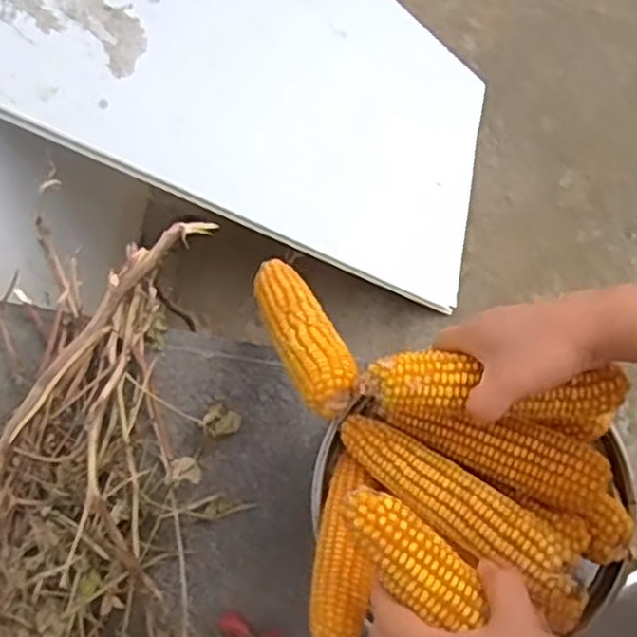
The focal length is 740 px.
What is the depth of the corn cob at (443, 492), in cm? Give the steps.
Opposite edges: (343, 428), (570, 580)
Real size ≈ 18.5 cm
Size in the image = √((570 - 343)² + (580 - 428)²) = 273 px
Distance = focal length × real size / size in the image = 740 × 18.5 / 273 = 50.1 cm
